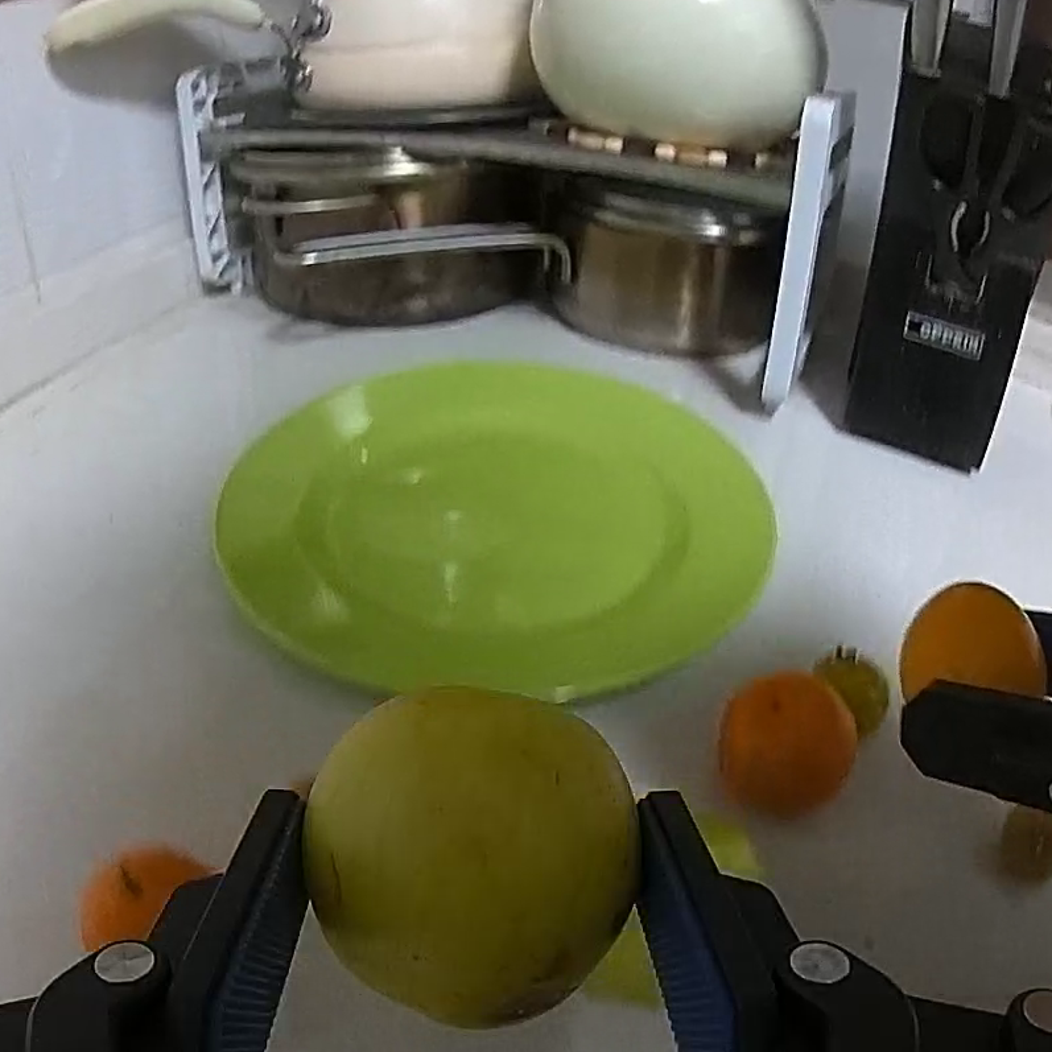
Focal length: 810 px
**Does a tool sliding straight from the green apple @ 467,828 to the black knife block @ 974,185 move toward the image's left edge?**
no

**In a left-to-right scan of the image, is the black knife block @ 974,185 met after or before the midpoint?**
after

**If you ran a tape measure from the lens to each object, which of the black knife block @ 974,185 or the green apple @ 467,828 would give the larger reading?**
the black knife block

